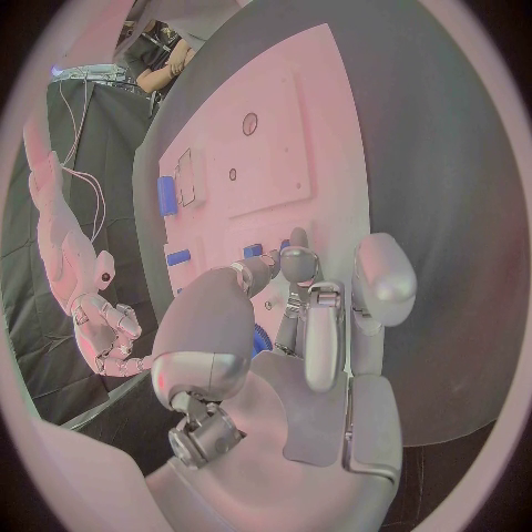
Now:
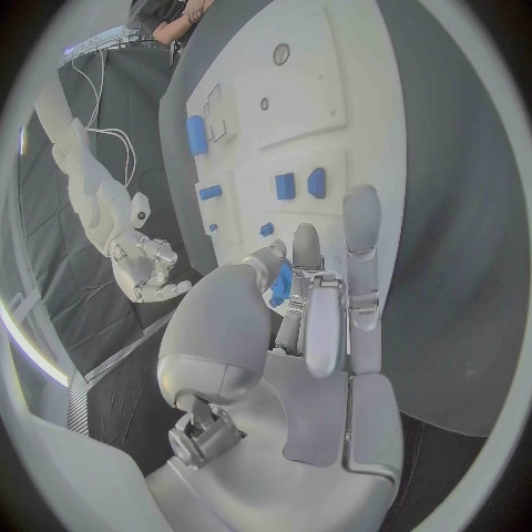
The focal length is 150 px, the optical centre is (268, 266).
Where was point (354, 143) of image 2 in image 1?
[319, 213]
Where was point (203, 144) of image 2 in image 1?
[173, 206]
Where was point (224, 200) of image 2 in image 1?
[193, 266]
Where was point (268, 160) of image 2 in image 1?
[237, 230]
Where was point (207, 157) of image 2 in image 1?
[177, 220]
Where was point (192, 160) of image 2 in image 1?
[162, 220]
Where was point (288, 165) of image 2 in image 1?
[256, 236]
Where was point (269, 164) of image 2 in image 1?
[238, 234]
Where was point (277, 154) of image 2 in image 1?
[245, 225]
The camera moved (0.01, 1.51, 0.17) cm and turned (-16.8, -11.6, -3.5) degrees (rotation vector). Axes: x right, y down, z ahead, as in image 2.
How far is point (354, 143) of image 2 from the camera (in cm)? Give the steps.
Same point in image 1: (319, 213)
Lens distortion: too large to triangulate
Depth ≈ 10.3 cm
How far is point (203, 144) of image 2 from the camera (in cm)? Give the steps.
Same point in image 1: (173, 206)
Lens distortion: too large to triangulate
Depth ≈ 23.8 cm
